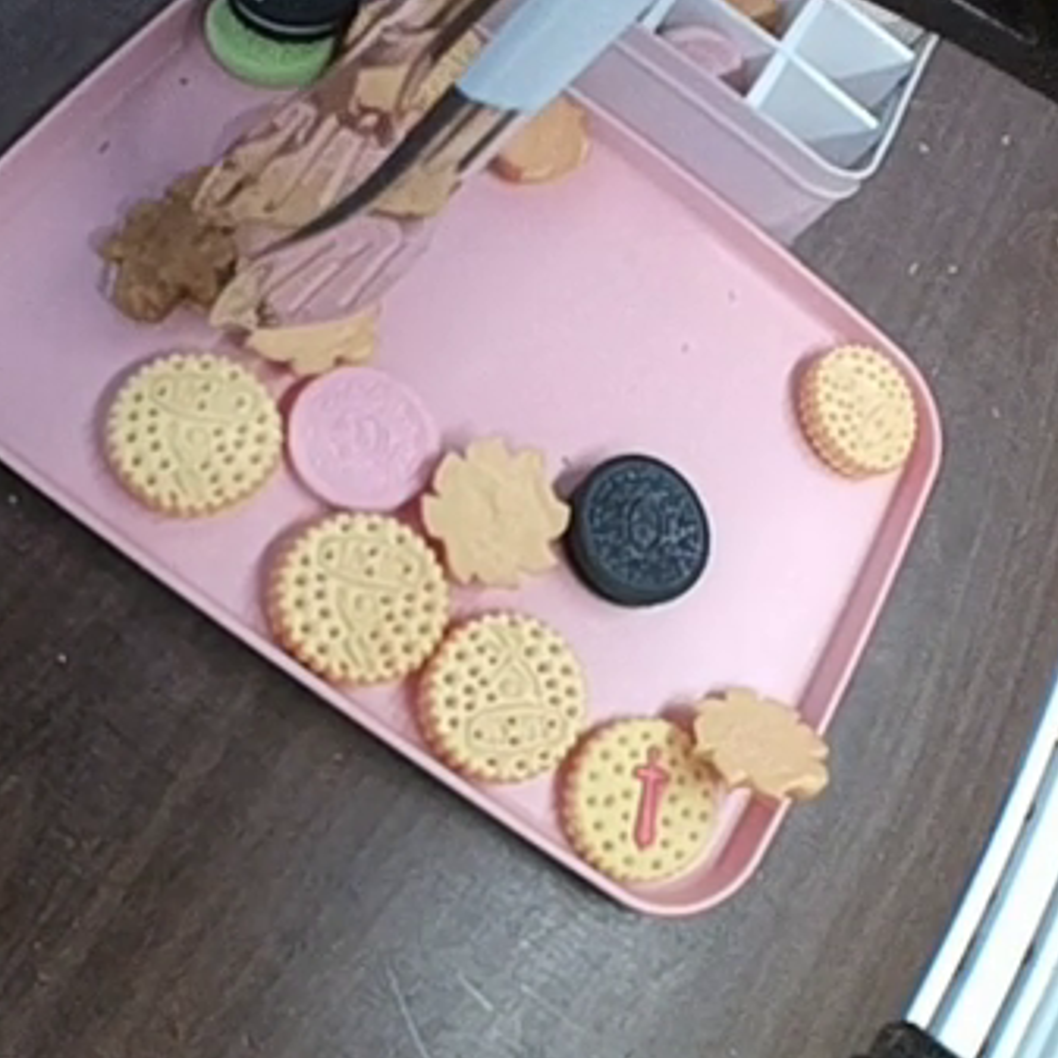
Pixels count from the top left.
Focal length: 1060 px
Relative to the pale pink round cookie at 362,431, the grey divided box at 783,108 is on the right in the image.
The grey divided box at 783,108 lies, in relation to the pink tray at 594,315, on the right side of it in the image.
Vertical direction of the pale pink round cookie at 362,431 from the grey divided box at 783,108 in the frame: down
